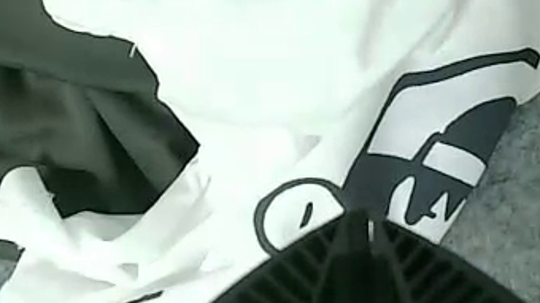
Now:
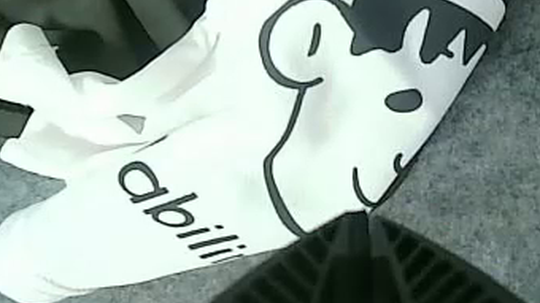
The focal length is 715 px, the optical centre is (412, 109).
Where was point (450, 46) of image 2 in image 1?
[433, 208]
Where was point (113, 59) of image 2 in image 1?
[107, 197]
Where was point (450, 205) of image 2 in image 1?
out of view
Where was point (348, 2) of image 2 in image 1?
[339, 184]
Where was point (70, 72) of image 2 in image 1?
[66, 216]
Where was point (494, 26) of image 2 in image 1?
[474, 183]
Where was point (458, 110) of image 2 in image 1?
hidden
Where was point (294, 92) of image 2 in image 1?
hidden
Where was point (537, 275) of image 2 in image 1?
out of view
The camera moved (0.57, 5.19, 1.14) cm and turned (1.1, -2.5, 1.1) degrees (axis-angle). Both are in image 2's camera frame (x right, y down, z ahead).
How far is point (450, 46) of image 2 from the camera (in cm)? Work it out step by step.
Match in image 1: (433, 208)
Lens distortion: small
Corrected for the turn = (433, 208) rotated by (-1.1, 2.5, -1.1) degrees = (466, 222)
Parallax in y = 222 − 46 = 176 px
Pixels from centre = 222 − 109 = 113 px
Depth = (focal length × move down − pixels from centre × move ahead) / parallax = (715 × 5.19 − 113 × 1.14) / 176 = (3710.85 − 128.82) / 176 = 3582.03 / 176 = 20.4 cm
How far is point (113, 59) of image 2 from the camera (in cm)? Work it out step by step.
Match in image 1: (107, 197)
Lens distortion: small
Corrected for the turn = (107, 197) rotated by (-1.1, 2.5, -1.1) degrees = (144, 215)
Parallax in y = 215 − 59 = 156 px
Pixels from centre = 215 − 109 = 106 px
Depth = (focal length × move down − pixels from centre × move ahead) / parallax = (715 × 5.19 − 106 × 1.14) / 156 = (3710.85 − 120.84) / 156 = 3590.01 / 156 = 23.0 cm
